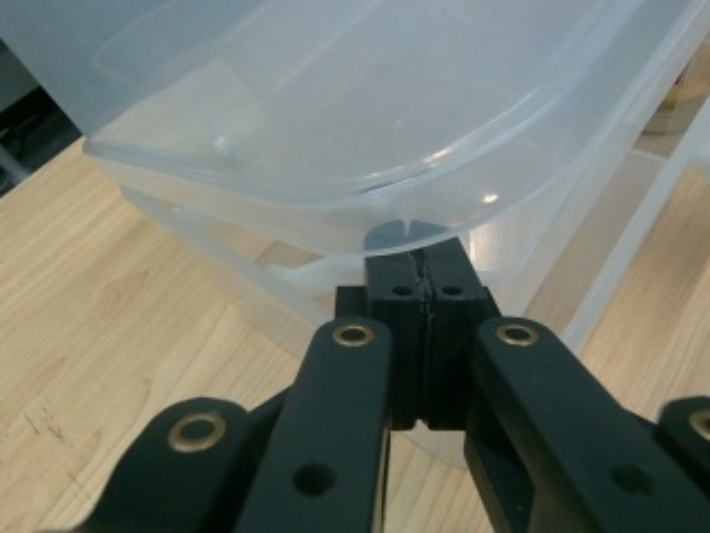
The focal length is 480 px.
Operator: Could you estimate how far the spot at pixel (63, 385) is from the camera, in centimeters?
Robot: The camera is 26.7 cm from the spot at pixel (63, 385).
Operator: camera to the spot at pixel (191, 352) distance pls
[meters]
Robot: The camera is 0.261 m from the spot at pixel (191, 352).
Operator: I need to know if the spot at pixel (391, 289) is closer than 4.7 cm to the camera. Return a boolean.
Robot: false
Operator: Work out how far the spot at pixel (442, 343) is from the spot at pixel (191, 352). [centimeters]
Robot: My estimate is 20.6 cm.
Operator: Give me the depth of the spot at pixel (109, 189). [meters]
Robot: The camera is 0.363 m from the spot at pixel (109, 189).
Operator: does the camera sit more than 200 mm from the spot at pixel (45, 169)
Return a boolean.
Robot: true
